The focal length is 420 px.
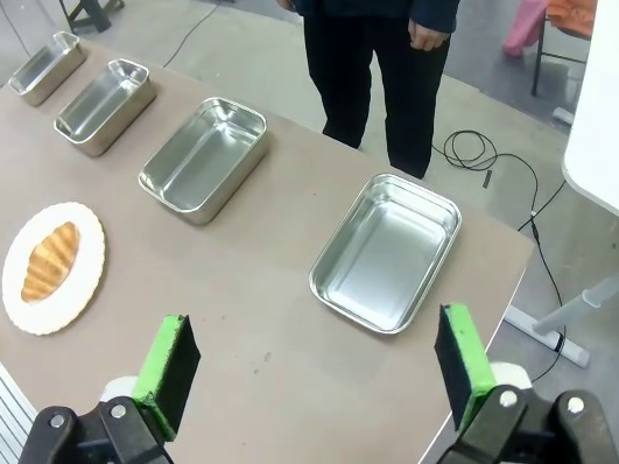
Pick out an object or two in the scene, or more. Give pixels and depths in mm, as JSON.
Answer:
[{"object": "bread", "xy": [50, 260], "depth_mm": 548}]

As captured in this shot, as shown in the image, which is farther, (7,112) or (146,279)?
(7,112)

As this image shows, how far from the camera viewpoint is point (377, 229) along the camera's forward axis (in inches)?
21.57

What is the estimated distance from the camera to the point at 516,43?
1.676m

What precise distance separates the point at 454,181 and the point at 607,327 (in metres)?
0.816

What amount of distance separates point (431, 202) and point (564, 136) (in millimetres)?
1482

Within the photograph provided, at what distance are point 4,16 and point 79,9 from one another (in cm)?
138.0

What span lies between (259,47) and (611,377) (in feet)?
7.193

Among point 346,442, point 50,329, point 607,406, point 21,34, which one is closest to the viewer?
point 346,442

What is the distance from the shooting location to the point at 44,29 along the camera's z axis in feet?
8.506

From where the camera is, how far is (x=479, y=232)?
20.81 inches

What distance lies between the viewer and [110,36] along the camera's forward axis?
2.389m

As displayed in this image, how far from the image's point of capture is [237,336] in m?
0.511

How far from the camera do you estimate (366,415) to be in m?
0.451

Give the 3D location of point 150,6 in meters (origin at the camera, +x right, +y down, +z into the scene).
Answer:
(-1.081, -1.543, 2.454)

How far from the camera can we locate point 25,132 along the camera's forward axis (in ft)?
2.437

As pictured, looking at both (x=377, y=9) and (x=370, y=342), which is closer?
(x=370, y=342)

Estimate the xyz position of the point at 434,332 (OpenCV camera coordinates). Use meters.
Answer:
(0.150, 0.121, 0.482)
